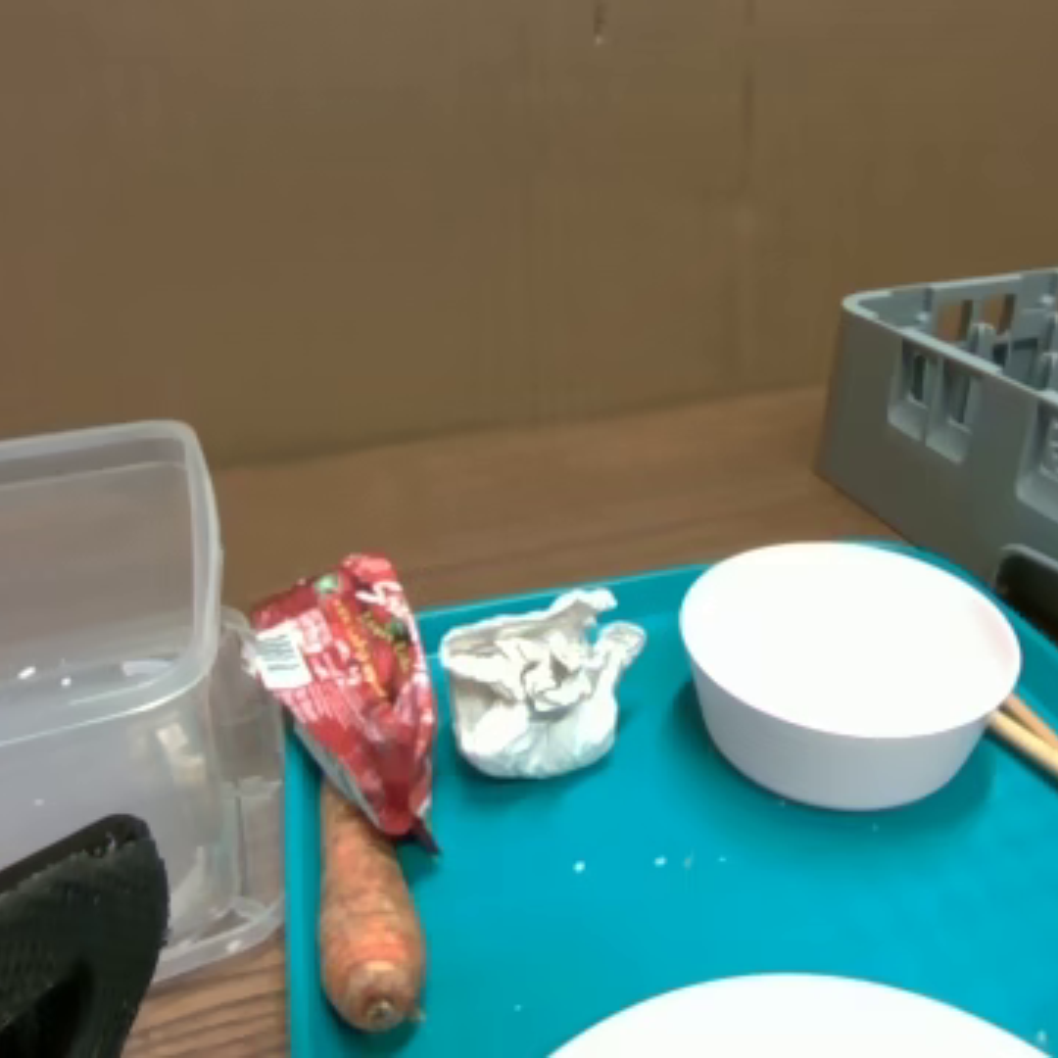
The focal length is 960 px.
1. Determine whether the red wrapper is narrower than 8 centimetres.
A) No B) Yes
B) Yes
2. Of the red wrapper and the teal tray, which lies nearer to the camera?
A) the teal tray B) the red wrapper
A) the teal tray
